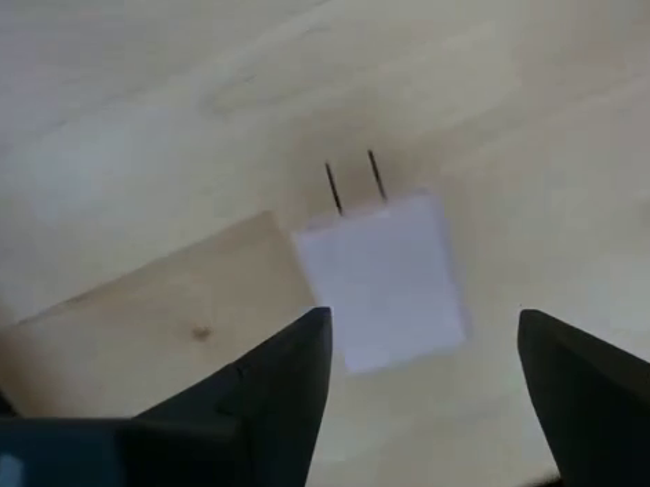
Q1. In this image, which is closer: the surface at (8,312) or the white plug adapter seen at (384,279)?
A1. The white plug adapter seen at (384,279)

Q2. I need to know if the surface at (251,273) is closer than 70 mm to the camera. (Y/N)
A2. N

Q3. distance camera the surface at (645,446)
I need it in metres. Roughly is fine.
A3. ~0.06 m

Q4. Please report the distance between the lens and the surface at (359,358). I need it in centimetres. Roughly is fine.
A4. ~12 cm

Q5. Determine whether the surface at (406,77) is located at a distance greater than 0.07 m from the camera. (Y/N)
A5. Y

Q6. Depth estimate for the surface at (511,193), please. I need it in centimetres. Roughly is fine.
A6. ~14 cm

